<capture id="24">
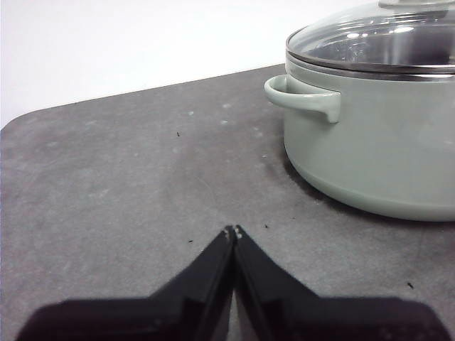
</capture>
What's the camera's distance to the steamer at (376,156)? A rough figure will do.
10 inches
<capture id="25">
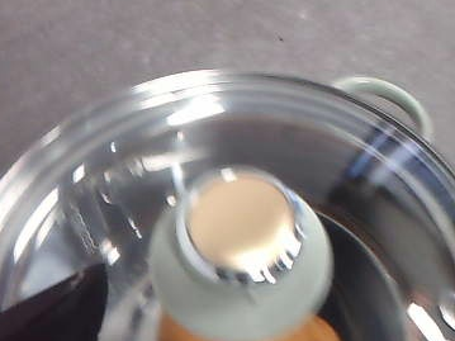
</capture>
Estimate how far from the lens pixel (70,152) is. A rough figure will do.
12 inches
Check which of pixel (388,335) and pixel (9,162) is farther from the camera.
pixel (9,162)
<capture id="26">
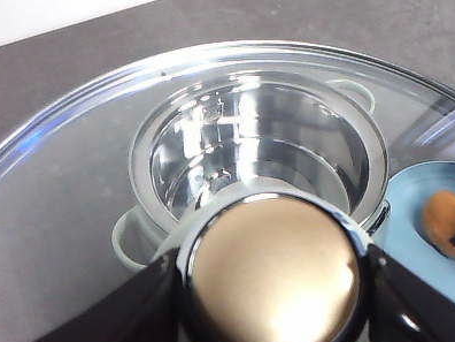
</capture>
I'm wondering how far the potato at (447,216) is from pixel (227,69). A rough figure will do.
16 inches
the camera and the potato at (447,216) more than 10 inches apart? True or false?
true
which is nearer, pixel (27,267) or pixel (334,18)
pixel (27,267)
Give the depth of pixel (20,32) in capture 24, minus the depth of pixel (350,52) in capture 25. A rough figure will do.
5 inches
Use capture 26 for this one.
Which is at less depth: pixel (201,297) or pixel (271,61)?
pixel (201,297)
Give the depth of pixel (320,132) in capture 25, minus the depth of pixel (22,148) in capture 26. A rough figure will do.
5 inches
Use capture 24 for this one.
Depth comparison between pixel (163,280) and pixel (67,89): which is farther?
pixel (67,89)
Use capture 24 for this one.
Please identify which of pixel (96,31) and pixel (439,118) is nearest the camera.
pixel (439,118)
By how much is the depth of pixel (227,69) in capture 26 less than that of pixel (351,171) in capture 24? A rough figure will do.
2 inches
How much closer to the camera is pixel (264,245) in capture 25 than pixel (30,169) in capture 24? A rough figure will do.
11 inches
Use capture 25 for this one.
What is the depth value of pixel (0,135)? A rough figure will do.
19 inches
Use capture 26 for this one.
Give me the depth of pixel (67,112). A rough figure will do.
8 inches
